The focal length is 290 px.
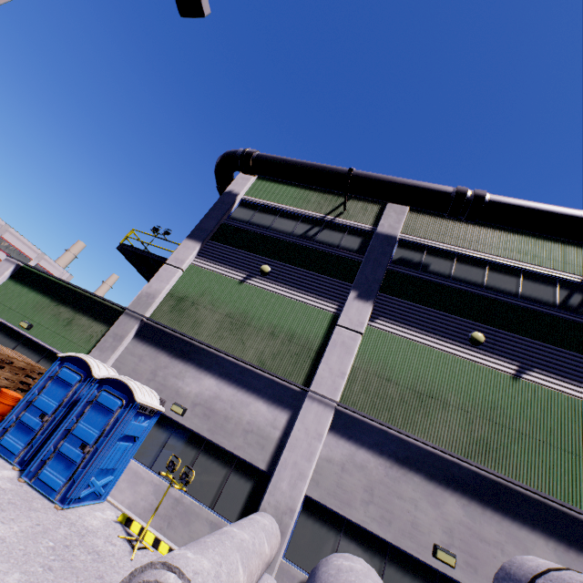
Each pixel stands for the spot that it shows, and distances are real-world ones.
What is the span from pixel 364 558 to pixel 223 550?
5229 mm

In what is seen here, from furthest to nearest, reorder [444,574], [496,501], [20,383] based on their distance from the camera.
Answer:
[20,383], [496,501], [444,574]

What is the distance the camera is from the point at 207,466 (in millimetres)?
8719

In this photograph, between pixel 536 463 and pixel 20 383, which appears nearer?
pixel 536 463

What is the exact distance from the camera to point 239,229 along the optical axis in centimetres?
1382

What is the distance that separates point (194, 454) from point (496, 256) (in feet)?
42.6

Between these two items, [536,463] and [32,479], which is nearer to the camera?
[32,479]

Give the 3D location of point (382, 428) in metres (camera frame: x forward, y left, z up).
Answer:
(8.66, -2.69, -4.07)

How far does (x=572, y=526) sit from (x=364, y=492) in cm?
491

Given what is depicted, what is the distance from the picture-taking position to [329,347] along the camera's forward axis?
392 inches

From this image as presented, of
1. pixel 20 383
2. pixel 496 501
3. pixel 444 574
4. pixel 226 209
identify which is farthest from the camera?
pixel 226 209

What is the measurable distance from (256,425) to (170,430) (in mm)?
2831

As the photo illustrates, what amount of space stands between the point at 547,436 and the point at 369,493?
5.22 metres

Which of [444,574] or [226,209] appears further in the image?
[226,209]

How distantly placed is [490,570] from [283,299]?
9.21m

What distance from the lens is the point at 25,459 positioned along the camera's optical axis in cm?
747

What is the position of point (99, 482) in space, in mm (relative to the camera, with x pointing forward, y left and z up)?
(7613, 5008, -4984)

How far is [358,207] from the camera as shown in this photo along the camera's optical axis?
1375cm

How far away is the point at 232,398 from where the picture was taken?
9.60 meters

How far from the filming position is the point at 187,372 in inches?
404

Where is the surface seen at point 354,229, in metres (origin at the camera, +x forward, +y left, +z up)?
(13.16, -2.86, 2.82)

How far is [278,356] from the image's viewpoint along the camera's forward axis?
33.5 ft

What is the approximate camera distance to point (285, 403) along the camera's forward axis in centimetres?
934
